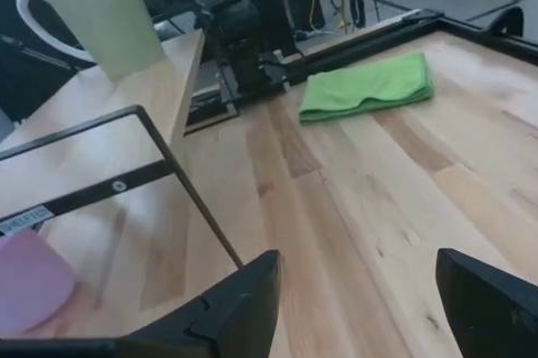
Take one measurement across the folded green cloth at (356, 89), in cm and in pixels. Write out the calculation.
Physical size ≈ 19.1 cm
Edges: (299, 102), (429, 74)
Size in the image = √((429 - 299)² + (102 - 74)²) = 133 px
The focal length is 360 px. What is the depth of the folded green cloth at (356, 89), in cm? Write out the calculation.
Depth = focal length × physical size / size in the image = 360 × 19.1 / 133 = 51.7 cm
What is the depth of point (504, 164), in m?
0.348
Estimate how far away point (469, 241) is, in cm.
29.2
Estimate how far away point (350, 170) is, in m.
0.412
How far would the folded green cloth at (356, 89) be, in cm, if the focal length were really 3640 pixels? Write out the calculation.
Depth = focal length × physical size / size in the image = 3640 × 19.1 / 133 = 522.7 cm
